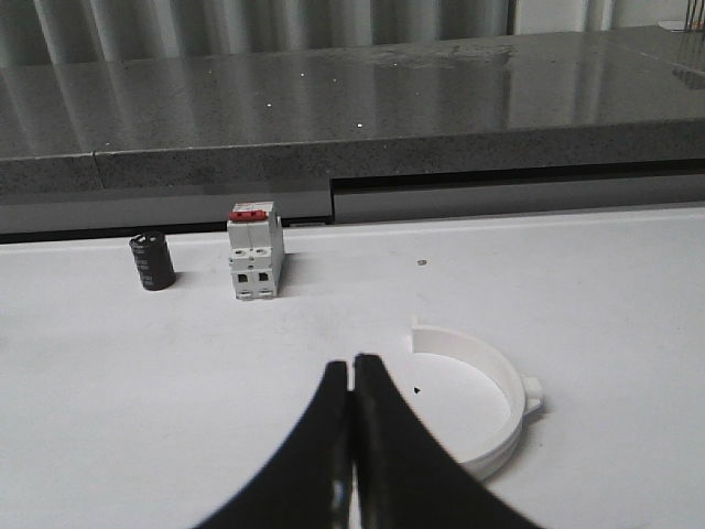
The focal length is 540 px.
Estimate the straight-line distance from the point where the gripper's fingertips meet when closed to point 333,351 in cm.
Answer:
29.0

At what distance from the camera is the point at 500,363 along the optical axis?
1.157 ft

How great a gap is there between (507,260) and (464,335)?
0.146 m

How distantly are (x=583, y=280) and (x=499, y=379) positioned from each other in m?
0.158

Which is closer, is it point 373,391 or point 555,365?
point 373,391

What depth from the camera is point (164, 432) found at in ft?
1.129

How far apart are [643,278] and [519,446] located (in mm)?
227

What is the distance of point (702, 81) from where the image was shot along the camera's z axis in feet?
2.078

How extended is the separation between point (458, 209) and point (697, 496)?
354mm

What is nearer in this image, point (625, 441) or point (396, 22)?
point (625, 441)

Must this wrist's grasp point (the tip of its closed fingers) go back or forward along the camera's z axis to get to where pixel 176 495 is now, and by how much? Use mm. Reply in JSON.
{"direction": "forward", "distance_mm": 187}

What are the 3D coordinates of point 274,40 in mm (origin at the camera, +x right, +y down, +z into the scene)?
(-145, -415, 1070)

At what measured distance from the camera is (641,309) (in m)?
0.423

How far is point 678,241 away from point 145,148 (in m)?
0.515

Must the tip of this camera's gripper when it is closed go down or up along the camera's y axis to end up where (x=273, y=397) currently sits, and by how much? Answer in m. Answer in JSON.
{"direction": "down", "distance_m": 0.066}

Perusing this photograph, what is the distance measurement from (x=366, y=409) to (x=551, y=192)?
0.533 m

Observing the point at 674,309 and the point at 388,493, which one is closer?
the point at 388,493

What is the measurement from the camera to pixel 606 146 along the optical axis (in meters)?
0.521

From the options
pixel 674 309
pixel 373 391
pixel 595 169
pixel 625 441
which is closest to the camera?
pixel 373 391

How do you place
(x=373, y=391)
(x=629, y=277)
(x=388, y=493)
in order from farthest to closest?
(x=629, y=277), (x=373, y=391), (x=388, y=493)

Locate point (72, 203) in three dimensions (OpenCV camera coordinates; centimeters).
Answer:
(-29.6, -5.2, 58.6)

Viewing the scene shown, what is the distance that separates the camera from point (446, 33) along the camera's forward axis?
40.73 inches

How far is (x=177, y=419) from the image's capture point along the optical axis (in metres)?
0.353

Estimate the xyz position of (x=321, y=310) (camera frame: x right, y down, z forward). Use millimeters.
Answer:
(-23, 49, 449)

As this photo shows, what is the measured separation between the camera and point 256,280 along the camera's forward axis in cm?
45.8

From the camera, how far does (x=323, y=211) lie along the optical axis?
58.0 cm

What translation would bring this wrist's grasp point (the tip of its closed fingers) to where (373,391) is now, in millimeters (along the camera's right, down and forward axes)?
(1, -7, -20)
